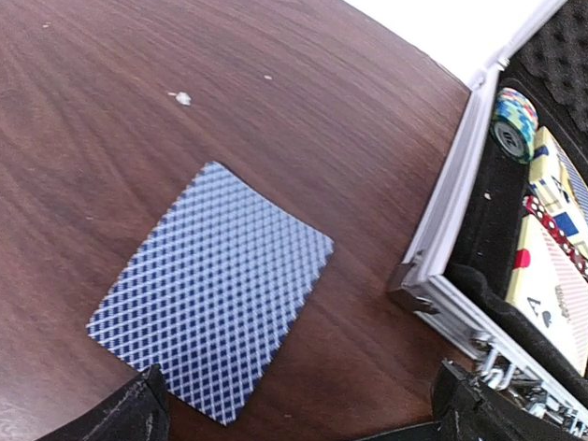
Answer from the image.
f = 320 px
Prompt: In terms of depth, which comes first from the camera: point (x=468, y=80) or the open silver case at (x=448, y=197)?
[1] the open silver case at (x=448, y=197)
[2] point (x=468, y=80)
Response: [1]

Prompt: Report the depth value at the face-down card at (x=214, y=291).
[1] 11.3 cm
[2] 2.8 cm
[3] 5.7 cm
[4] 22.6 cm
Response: [1]

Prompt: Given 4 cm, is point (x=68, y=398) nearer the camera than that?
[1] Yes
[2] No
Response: [2]

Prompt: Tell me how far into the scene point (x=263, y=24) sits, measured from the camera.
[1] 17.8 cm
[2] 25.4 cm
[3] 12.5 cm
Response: [1]

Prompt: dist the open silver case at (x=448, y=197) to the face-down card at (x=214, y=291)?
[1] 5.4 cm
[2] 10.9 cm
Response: [2]

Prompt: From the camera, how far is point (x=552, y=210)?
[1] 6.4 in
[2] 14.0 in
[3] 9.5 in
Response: [1]

